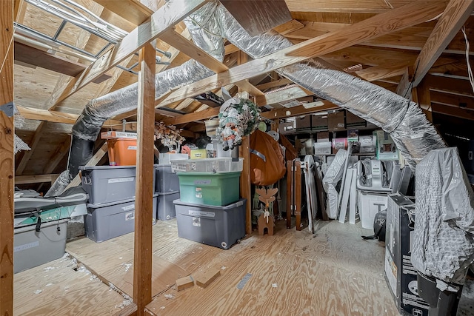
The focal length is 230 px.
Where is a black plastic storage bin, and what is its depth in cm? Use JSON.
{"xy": [211, 223], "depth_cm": 218.3}
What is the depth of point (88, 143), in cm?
280.1
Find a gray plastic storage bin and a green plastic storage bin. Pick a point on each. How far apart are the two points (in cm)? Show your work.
Gray plastic storage bin: pixel (109, 183), depth ~ 245.3 cm
Green plastic storage bin: pixel (209, 188), depth ~ 220.2 cm
Offset in the image plane ~ 110.8 cm
Depth offset = 245.3 - 220.2 = 25.1 cm
Distance = sqrt(offset in the image plane**2 + depth offset**2) = sqrt(110.8**2 + 25.1**2) = 113.6 cm
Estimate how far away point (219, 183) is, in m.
2.151
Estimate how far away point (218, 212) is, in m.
2.126
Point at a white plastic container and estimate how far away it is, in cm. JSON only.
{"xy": [207, 165], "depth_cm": 220.4}
